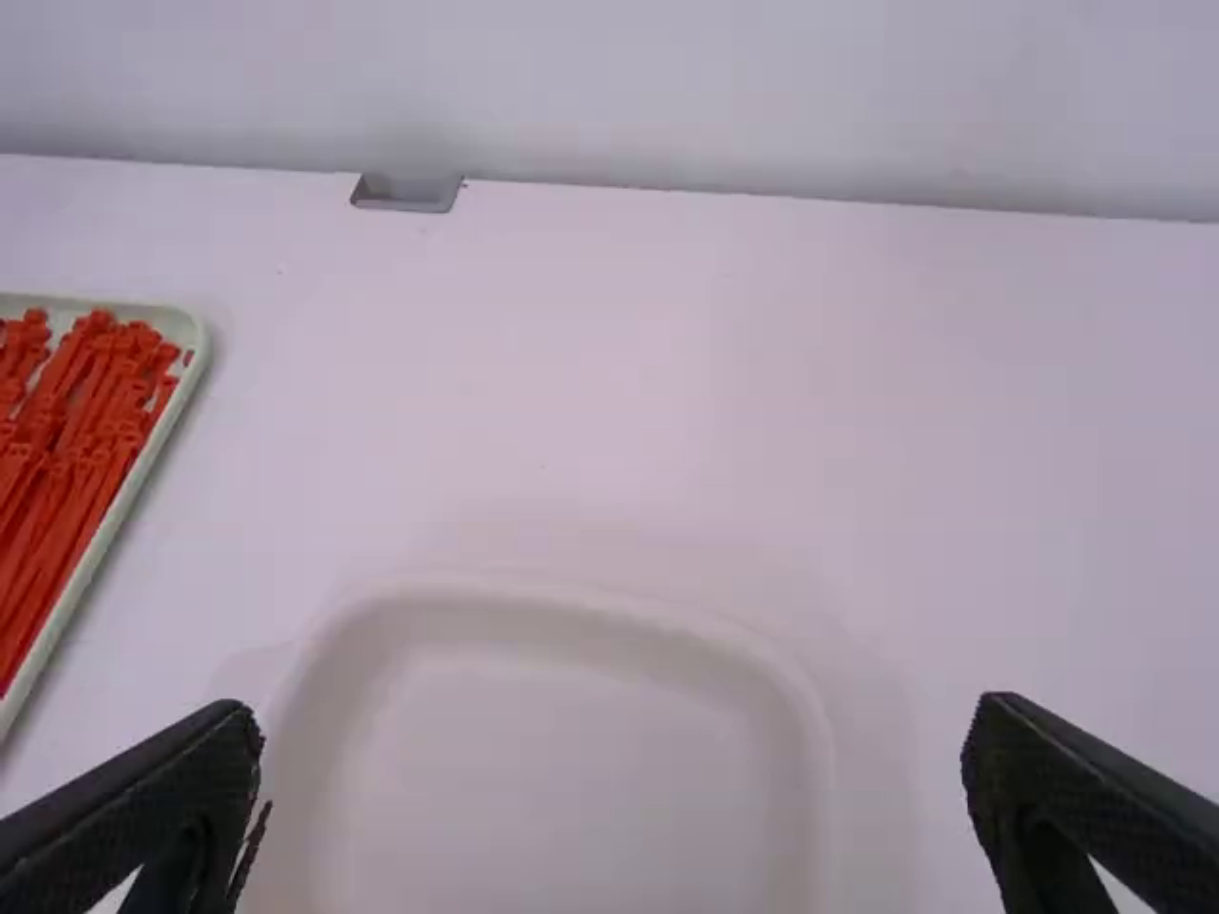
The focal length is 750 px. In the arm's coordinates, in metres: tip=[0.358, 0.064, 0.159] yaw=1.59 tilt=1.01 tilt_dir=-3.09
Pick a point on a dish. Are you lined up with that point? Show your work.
Dish: at (555, 745)
Spot straight below the gripper: (652, 857)
Offset right in the image ≈ -0.034 m
Offset up in the image ≈ 0.038 m
Image right, in the arm's axes = (cos(yaw), sin(yaw)) = (cos(1.59), sin(1.59)) = (-0.019, 1.000)
Image up, in the arm's axes = (-sin(yaw), cos(yaw)) = (-1.000, -0.019)
Move = offset right · image right + offset up · image up = -0.034 · (-0.019, 1.000) + 0.038 · (-1.000, -0.019) = (-0.037, -0.035) m
New position = tip + move = (0.358, 0.064) + (-0.037, -0.035) = (0.321, 0.029) m
Length of the move = √((-0.037)² + (-0.035)²) = 0.051 m
Lined up (within 0.02 m)? 0.051 ≥ 0.02, so no
